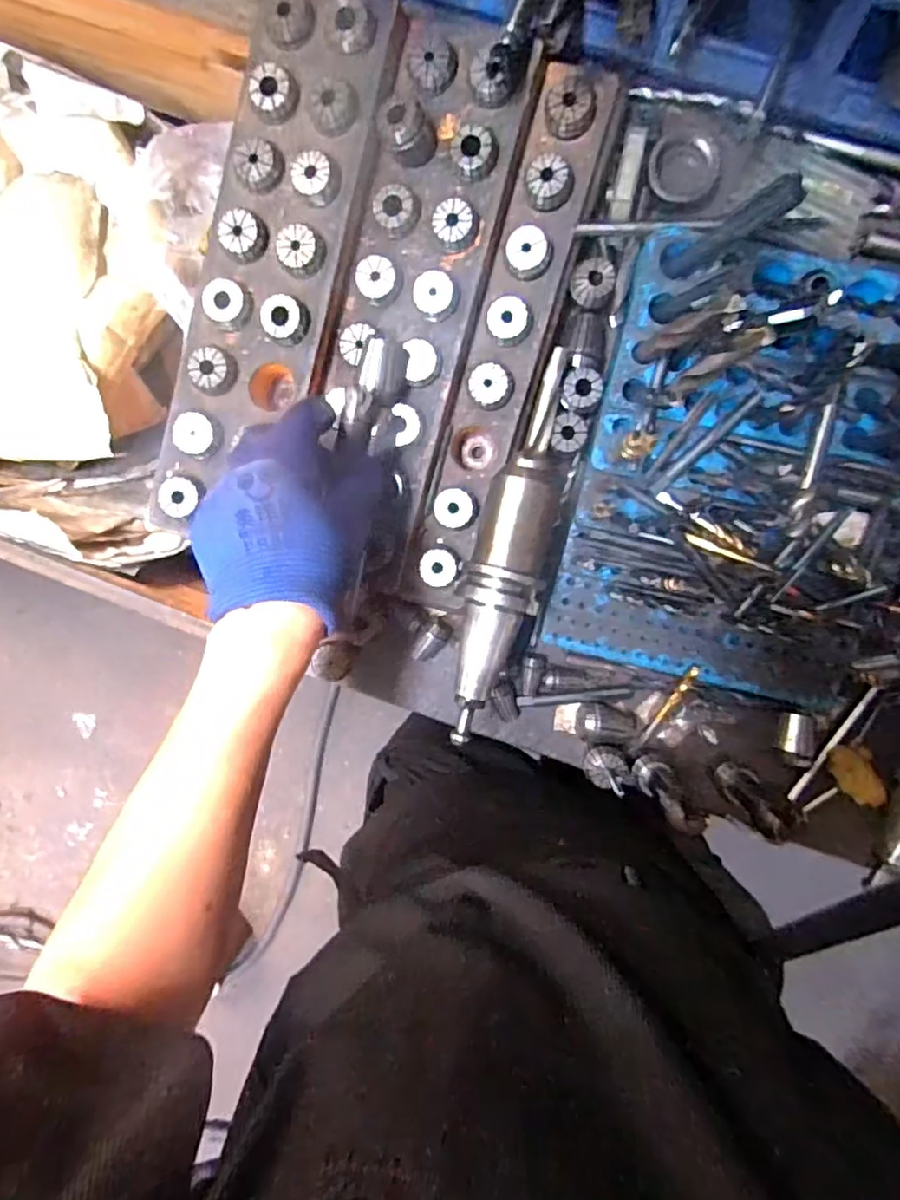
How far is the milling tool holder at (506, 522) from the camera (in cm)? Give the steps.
Edge pixels: (566, 356), (455, 702)
Actual size ≈ 26.2 cm
Size in the image = sqrt((566 - 455)^2 + (702 - 356)^2) = 363 px
Focal length ≈ 620 px
Depth = focal length * actual size / size in the image = 620 * 26.2 / 363 = 44.7 cm
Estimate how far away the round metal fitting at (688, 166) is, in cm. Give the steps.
Edge pixels: (683, 133), (683, 207)
Actual size ≈ 5.2 cm
Size in the image = 207 - 133 = 74 px
Depth = focal length * actual size / size in the image = 620 * 5.2 / 74 = 43.6 cm
